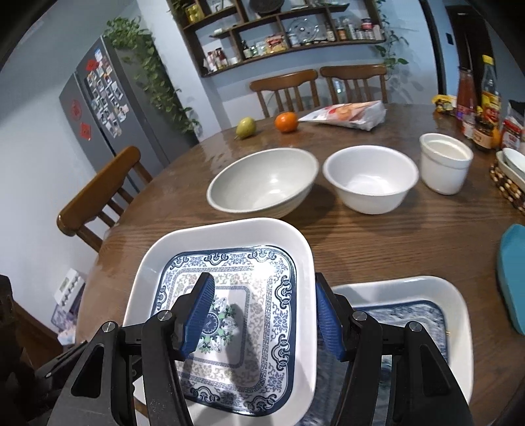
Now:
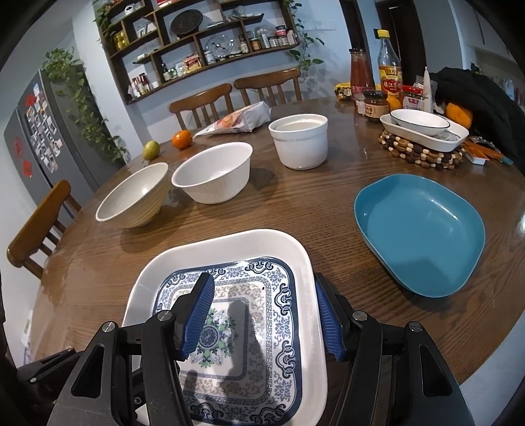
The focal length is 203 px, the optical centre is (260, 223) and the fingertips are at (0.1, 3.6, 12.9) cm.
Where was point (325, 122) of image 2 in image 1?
[470, 155]
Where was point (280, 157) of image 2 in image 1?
[426, 177]
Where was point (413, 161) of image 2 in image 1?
[517, 207]
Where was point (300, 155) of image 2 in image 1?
[448, 182]
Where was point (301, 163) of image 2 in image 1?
[445, 188]
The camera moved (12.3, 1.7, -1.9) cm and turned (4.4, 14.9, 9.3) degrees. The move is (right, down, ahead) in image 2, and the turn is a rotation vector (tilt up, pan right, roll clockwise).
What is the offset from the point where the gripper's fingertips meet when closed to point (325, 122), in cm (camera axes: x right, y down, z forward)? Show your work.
In image 1: (470, 155)
Lens distortion: too large to triangulate
Depth ≈ 22.4 cm
Right of the camera ≈ 8.2 cm
Down from the camera ≈ -12.8 cm
From the fingertips = (right, down, depth) − fingertips = (8.2, -12.8, 22.4) − (0.1, 3.6, 12.9) = (8.1, -16.4, 9.5) cm
Would closing now pinch that exact spot? no
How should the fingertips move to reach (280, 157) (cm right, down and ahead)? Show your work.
In image 1: (426, 177)
Lens distortion: too large to triangulate
Depth ≈ 27.5 cm
Right of the camera ≈ 2.7 cm
Down from the camera ≈ -9.4 cm
From the fingertips = (right, down, depth) − fingertips = (2.7, -9.4, 27.5) − (0.1, 3.6, 12.9) = (2.6, -13.0, 14.6) cm
Would closing now pinch that exact spot? no
